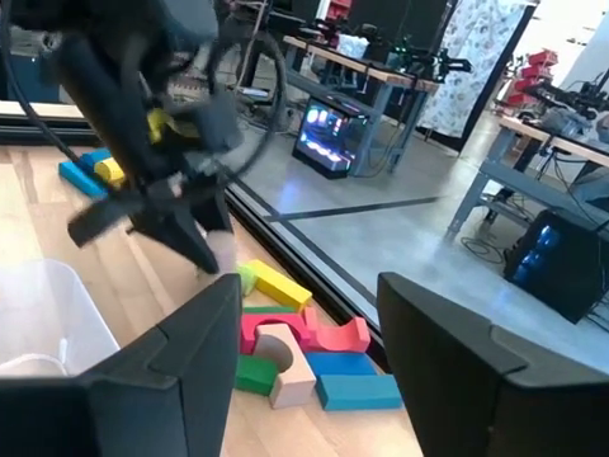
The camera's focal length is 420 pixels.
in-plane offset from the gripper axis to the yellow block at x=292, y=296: 1.6cm to the right, 15.9cm down.
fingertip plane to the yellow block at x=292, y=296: 28.0cm.
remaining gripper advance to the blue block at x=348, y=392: 17.2cm.
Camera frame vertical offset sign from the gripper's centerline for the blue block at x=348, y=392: Down.
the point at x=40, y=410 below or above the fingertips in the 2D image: Below.
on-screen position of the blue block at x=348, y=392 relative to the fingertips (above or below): Below.
